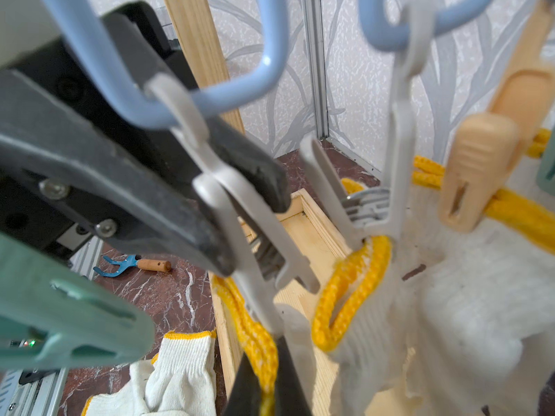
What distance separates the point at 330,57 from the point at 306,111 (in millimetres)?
151

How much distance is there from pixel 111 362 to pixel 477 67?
0.47 metres

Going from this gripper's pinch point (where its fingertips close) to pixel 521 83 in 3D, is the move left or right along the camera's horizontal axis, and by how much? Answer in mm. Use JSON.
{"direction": "right", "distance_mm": 73}

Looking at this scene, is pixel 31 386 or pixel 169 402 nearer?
pixel 169 402

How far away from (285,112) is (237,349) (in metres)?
0.60

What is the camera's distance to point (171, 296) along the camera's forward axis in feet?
1.49

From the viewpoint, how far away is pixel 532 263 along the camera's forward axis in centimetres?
8.9

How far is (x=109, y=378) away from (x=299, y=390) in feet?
1.53

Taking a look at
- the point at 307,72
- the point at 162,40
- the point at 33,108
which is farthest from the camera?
the point at 307,72

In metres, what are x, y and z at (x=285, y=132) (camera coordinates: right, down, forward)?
(0.022, -0.223, 0.752)

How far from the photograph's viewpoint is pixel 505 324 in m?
0.10

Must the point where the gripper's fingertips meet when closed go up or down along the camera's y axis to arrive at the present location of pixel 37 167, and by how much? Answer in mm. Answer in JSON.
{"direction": "up", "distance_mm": 61}

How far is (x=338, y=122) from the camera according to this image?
701mm

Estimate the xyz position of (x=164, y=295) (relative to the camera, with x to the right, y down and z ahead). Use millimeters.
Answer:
(-230, 165, 459)

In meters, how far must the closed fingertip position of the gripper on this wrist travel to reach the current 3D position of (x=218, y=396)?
0.31

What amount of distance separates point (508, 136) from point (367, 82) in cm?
54.0

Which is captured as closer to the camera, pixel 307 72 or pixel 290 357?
pixel 290 357

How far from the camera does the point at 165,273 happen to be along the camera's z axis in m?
0.50

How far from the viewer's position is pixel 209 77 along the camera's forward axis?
1.007ft

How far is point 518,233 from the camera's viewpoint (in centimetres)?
8.8

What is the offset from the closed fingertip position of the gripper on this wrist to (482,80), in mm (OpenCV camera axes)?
(282, -212, 240)

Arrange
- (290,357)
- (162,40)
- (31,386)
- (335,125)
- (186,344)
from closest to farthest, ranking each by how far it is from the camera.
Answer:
(290,357)
(162,40)
(186,344)
(31,386)
(335,125)

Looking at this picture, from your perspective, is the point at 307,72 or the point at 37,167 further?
the point at 307,72

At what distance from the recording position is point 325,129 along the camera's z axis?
2.499ft

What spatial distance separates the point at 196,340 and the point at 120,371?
0.16m

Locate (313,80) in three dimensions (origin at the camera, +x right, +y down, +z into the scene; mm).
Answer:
(100, -344, 686)

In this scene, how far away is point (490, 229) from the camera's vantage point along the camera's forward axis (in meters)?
0.09
